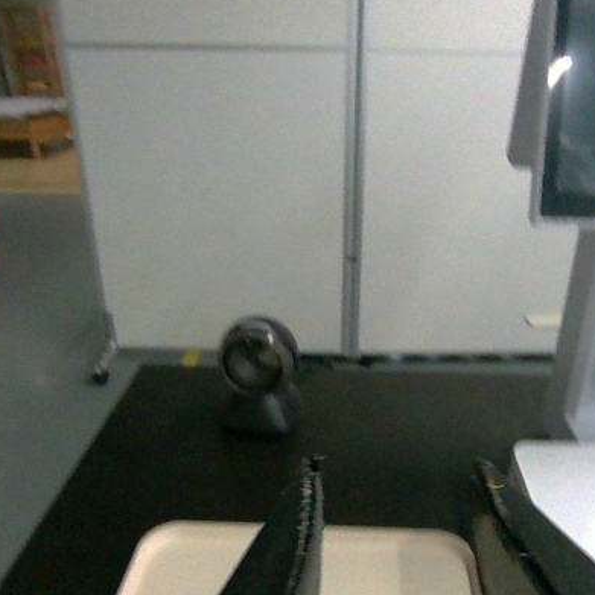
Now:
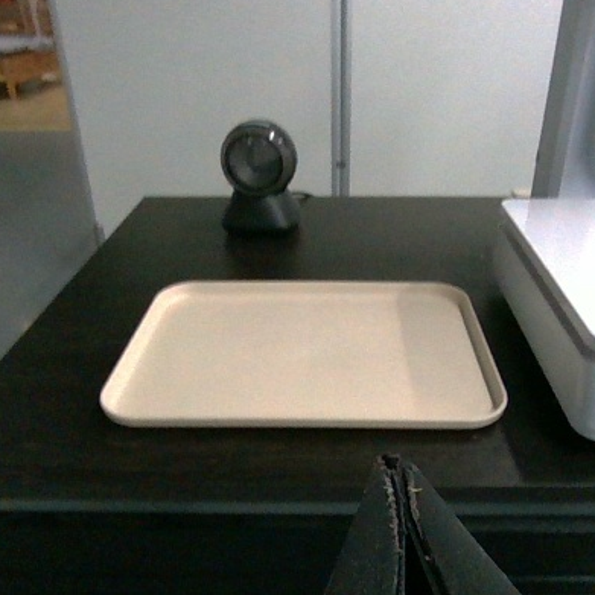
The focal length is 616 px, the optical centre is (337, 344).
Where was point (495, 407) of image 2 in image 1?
out of view
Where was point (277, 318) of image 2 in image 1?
hidden
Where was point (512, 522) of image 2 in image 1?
out of view
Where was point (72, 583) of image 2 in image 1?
out of view
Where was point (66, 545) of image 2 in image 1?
out of view
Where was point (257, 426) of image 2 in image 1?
out of view
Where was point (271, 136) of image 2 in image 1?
[270, 339]
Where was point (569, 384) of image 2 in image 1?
out of view
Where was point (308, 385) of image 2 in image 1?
out of view
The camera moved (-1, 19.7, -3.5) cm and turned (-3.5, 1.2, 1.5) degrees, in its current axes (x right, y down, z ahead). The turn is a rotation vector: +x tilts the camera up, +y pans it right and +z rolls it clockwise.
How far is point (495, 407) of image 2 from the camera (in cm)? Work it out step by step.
Match in image 1: out of view, so can't triangulate
Estimated depth ≈ 45.2 cm
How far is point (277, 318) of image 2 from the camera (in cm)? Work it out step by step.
Match in image 1: hidden, so can't triangulate
Estimated depth ≈ 58.1 cm
